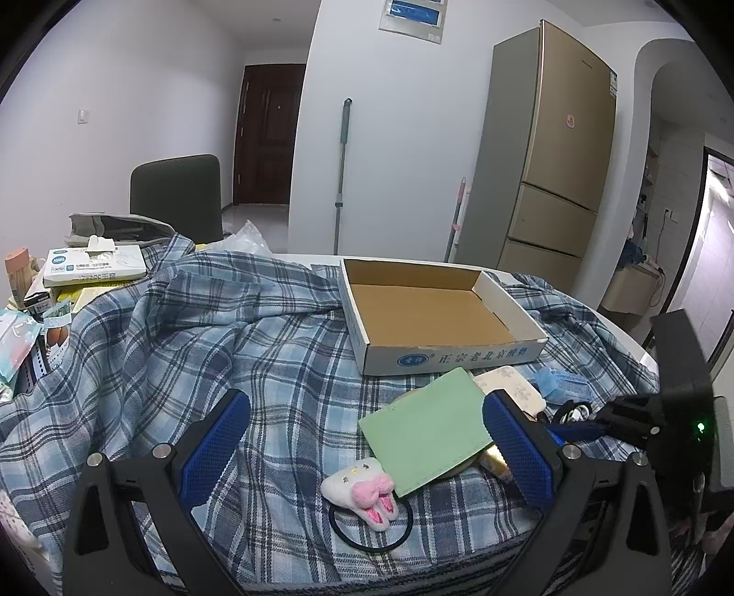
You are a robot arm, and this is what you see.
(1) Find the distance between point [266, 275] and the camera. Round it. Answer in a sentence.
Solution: I'd say 34 centimetres.
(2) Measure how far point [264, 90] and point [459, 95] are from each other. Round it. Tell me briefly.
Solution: About 314 centimetres, straight-line.
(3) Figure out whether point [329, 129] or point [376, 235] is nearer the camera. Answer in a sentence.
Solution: The closer one is point [329, 129].
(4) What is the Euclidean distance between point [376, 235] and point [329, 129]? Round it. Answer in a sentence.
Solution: That's roughly 62 centimetres.
